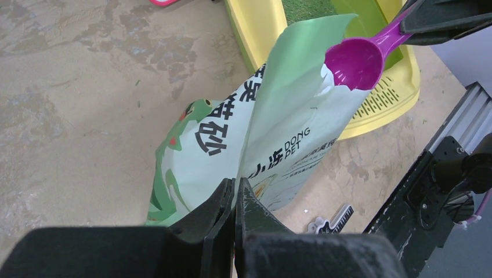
- Say someone nudges the magenta scoop at <355, 57> straight toward the middle of the picture. Would it slide right or left?
a: left
b: right
- a
- In photo terms, if a rope tied to the magenta scoop at <355, 57> is pulled leftwards, does the magenta scoop at <355, 57> move toward the centre or away from the centre?
a: away from the centre
b: toward the centre
- b
